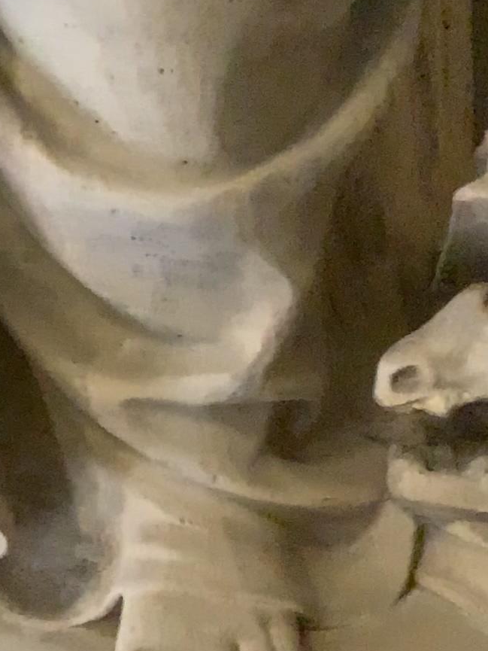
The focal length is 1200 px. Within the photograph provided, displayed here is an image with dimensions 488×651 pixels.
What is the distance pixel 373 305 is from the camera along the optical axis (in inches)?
59.7

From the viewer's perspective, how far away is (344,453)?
144 cm

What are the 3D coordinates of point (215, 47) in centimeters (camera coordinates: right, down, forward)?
(-3, -26, 112)

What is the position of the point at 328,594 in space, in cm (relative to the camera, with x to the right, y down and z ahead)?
(9, 30, 135)

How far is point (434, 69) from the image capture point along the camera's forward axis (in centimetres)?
170

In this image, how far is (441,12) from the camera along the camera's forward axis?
171 cm

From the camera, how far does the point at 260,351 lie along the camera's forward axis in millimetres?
1272

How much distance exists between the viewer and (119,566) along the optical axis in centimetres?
136

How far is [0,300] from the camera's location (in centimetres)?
138

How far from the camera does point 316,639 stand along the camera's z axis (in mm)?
1294

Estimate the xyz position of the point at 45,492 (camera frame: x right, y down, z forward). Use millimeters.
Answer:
(-240, 202, 1451)

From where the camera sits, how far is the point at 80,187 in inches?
46.4
